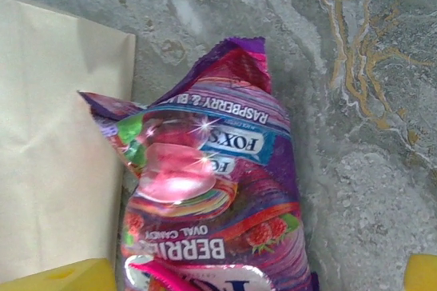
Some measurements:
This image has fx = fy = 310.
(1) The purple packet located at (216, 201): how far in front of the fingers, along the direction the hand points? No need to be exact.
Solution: 7 cm
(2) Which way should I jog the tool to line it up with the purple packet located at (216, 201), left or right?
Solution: left
